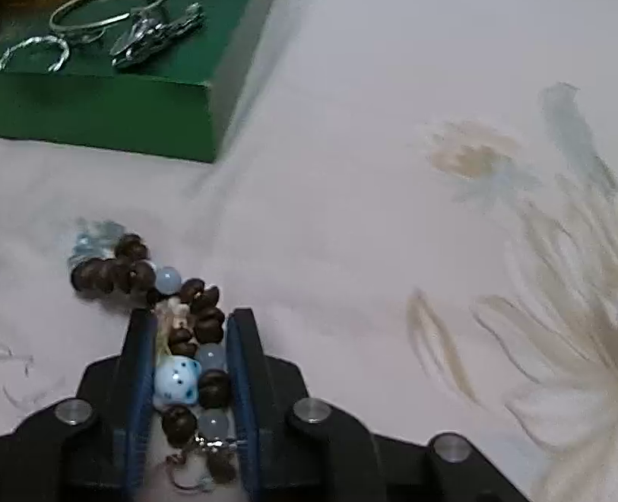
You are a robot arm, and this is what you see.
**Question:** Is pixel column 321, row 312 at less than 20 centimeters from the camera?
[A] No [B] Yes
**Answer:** [B] Yes

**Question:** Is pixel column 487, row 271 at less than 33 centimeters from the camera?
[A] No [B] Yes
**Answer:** [B] Yes

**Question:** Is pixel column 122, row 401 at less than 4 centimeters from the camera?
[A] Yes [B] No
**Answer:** [B] No

